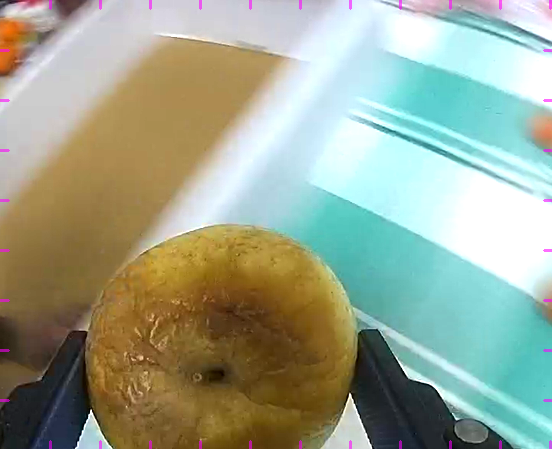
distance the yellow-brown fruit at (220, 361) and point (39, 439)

Around 0.039 m, point to point.

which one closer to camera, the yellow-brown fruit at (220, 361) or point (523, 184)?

That would be the yellow-brown fruit at (220, 361).

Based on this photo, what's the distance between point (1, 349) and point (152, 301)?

approx 0.348 m

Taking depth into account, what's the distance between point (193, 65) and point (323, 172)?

It comes to 0.220 m.

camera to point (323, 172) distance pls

I'd say 0.395 m.

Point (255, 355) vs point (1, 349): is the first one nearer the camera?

yes

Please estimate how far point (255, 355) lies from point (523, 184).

About 0.325 m apart.

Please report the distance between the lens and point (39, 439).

0.069 m or so.

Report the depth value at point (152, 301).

I'd say 0.094 m.

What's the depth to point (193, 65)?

Its depth is about 0.508 m.

